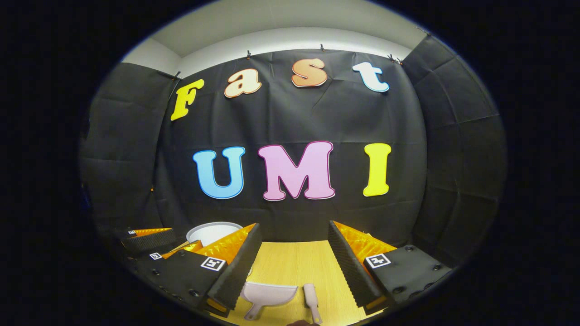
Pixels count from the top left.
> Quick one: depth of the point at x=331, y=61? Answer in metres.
Roughly 0.394 metres.
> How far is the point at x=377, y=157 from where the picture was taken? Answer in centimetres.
It's roughly 42.0 centimetres from the lens.
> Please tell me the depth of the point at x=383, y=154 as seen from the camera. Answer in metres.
Approximately 0.417 metres.
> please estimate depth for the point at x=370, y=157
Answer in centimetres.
The camera is 42.2 centimetres from the point at x=370, y=157.
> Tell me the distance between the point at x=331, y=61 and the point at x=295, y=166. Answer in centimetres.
Roughly 46.9 centimetres in a straight line.
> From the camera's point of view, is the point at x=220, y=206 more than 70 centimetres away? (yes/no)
No.
